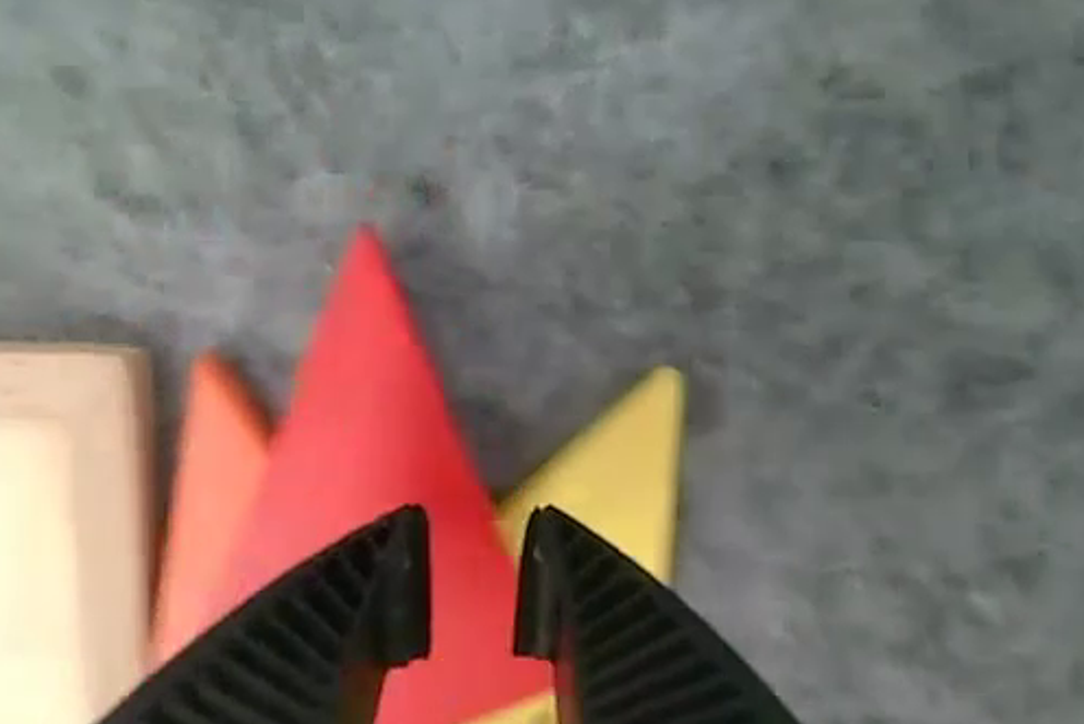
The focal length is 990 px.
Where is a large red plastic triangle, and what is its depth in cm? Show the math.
Pixel: (370, 445)
Edges: (237, 552), (466, 454)
Apparent span = √((466 − 237)² + (552 − 454)²) = 249 px
True span ≈ 3.8 cm
Distance = focal length × true span / apparent span = 990 × 3.8 / 249 = 15.1 cm
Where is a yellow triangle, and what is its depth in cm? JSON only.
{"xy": [613, 477], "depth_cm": 15.0}
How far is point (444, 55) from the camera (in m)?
0.144
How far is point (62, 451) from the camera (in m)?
0.153
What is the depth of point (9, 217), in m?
0.147
